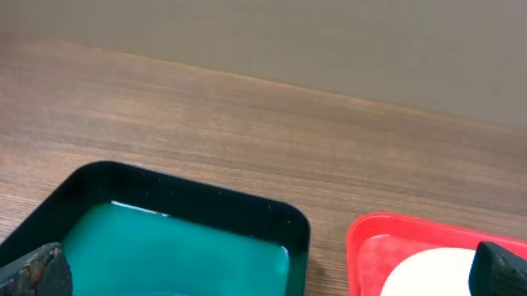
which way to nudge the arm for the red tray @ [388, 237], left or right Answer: Pretty sure it's right.
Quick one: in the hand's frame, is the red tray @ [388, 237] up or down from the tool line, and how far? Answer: It's 176 mm down in the gripper's frame.
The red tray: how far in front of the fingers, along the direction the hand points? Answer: Roughly 205 mm.
